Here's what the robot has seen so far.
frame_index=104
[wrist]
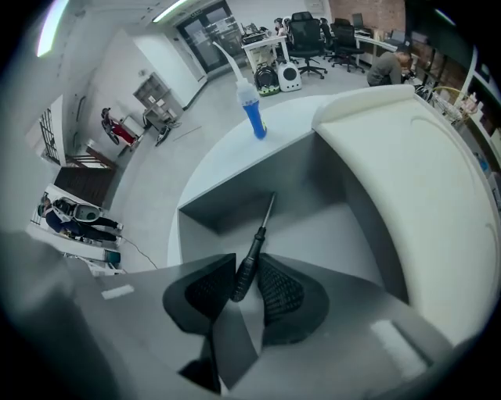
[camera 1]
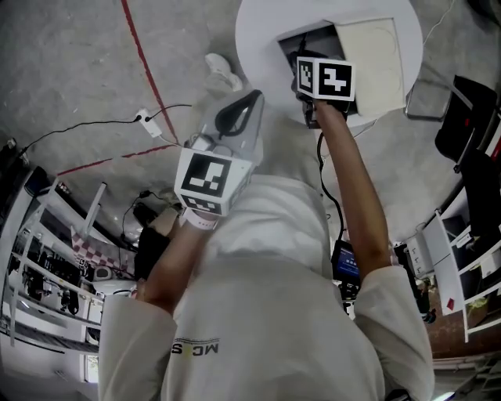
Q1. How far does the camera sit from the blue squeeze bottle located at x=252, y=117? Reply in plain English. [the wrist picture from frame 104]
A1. 0.17 metres, roughly.

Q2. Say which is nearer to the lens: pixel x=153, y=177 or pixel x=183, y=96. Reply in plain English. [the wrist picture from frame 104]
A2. Pixel x=153, y=177, by the look of it.

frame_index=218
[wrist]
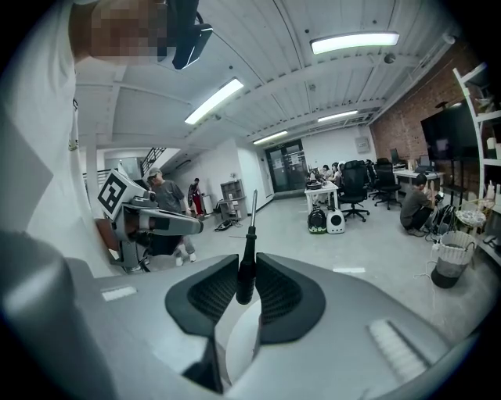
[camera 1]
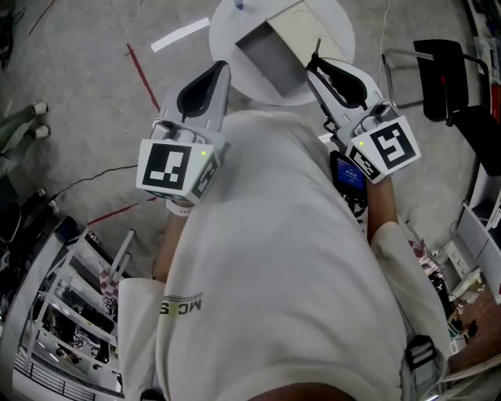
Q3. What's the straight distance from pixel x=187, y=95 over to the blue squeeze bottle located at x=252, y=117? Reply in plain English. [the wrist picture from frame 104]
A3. Just about 3.99 metres.

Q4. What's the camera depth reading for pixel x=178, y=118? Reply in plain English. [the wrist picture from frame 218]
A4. I'd say 2.11 metres.

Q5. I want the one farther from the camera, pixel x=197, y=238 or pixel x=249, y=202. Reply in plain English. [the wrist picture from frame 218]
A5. Pixel x=249, y=202 is deeper.

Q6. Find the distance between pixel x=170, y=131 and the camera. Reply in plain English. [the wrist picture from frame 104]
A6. Around 2.29 metres.

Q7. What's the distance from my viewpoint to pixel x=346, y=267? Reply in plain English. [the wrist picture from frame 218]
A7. Close to 1.03 metres.

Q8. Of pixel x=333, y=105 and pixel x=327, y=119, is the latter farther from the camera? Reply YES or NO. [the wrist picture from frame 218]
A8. YES

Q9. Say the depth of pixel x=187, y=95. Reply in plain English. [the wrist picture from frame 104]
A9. Depth: 2.52 metres.

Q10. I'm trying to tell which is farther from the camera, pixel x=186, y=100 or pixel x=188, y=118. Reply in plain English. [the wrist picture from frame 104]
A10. Looks like pixel x=186, y=100.

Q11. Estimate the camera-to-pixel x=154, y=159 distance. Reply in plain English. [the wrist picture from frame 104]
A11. Maybe 2.02 metres.

